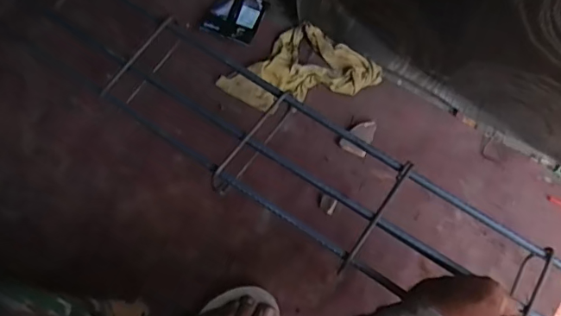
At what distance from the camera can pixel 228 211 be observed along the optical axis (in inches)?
30.33

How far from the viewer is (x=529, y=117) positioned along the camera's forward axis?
753 millimetres

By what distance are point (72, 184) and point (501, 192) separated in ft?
2.166

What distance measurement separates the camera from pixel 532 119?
2.473 feet

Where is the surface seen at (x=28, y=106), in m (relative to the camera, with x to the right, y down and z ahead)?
(-0.413, -0.084, 0.839)

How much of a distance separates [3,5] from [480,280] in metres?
0.715

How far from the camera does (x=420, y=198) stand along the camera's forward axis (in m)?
0.785

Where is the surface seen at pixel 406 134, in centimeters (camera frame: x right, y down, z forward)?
(20.5, -3.8, 82.3)

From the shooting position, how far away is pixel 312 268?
0.749m

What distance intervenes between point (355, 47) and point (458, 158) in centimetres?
24.8

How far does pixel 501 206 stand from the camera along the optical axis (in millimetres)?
766

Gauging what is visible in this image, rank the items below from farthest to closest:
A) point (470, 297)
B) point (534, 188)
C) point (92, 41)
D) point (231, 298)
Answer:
1. point (92, 41)
2. point (534, 188)
3. point (231, 298)
4. point (470, 297)

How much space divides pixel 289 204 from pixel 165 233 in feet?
0.621

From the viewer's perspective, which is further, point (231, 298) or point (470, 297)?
point (231, 298)

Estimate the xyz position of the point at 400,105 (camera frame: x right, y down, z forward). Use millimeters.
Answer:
(198, -87, 842)

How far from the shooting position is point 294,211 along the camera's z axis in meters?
0.778

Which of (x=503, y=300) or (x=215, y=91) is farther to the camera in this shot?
(x=215, y=91)

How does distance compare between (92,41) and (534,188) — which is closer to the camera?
(534,188)

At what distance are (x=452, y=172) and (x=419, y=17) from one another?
0.801 feet

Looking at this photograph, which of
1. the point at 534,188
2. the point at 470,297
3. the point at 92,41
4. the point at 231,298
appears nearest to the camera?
the point at 470,297

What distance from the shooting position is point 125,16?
905 mm

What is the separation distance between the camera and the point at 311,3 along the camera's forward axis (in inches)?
32.98

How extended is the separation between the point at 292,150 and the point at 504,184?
33.1 cm
